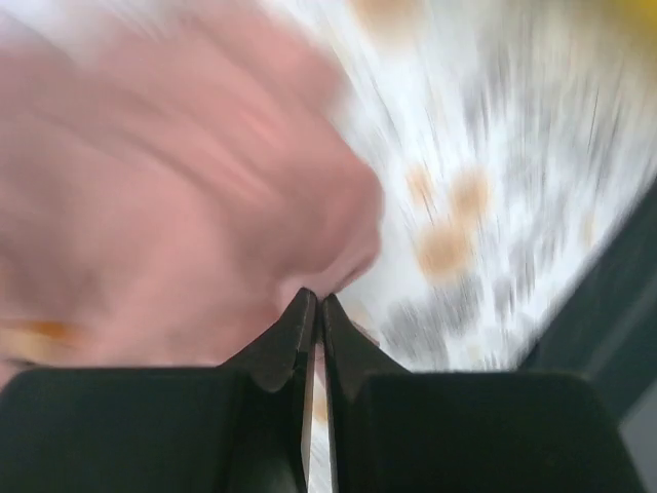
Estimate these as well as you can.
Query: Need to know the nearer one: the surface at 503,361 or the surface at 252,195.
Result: the surface at 252,195
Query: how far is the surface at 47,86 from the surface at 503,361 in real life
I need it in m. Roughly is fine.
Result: about 0.38 m
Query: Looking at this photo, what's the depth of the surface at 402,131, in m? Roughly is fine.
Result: about 0.28 m
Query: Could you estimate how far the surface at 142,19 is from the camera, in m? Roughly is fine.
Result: about 0.24 m
